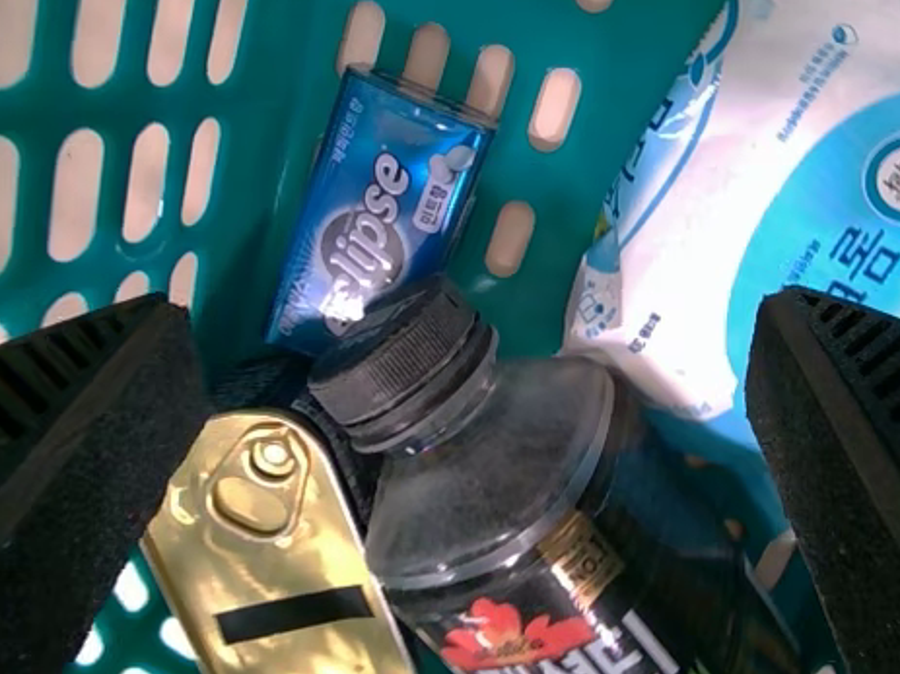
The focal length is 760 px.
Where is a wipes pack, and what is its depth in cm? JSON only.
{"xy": [860, 142], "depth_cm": 15.8}
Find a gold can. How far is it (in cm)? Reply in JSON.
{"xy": [286, 572], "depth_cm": 18.6}
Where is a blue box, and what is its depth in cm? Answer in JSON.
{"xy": [376, 208], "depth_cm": 18.4}
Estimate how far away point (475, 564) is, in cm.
15.2
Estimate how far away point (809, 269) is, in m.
0.166
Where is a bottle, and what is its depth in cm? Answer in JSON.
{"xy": [539, 539], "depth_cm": 14.9}
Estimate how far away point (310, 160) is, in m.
0.205
